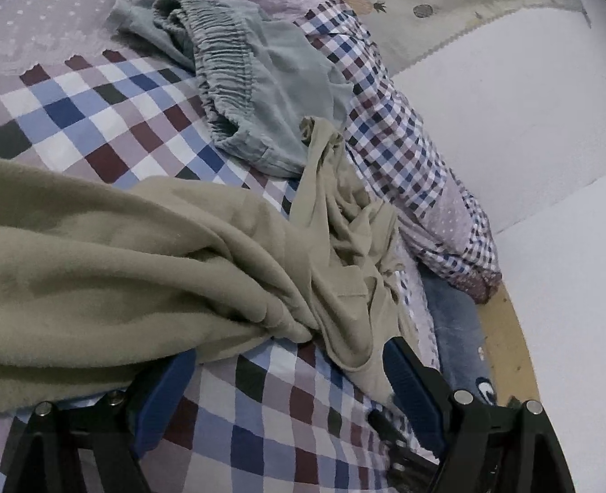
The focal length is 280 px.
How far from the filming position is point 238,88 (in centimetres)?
24.7

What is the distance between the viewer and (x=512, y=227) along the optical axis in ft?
4.32

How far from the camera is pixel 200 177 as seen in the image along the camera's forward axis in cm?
20.4

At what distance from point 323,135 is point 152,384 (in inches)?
14.55

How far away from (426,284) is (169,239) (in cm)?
111.5

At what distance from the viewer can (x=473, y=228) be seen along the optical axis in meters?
0.91

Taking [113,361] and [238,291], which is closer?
[113,361]

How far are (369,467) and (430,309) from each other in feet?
2.88

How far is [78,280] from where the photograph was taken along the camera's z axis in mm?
66

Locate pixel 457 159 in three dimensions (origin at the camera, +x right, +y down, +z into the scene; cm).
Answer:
(75.4, -43.1, 115.2)

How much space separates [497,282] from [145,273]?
1.32m

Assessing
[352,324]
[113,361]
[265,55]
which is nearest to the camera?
[113,361]

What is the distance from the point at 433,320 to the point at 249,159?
940 millimetres

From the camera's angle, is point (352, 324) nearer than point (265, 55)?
Yes

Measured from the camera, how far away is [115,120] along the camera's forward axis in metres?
0.14

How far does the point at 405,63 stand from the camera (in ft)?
2.98

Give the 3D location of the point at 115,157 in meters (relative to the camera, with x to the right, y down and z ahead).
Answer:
(-0.114, -0.057, 0.135)

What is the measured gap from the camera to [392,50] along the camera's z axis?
87.9cm

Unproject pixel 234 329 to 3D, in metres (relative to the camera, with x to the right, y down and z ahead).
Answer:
(-0.035, 0.043, 0.134)

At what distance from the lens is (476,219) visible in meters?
0.95

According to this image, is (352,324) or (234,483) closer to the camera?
(234,483)

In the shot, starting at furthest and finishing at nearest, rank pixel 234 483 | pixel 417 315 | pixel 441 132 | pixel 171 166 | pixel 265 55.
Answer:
pixel 441 132, pixel 417 315, pixel 265 55, pixel 171 166, pixel 234 483

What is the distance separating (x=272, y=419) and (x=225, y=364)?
0.05 meters
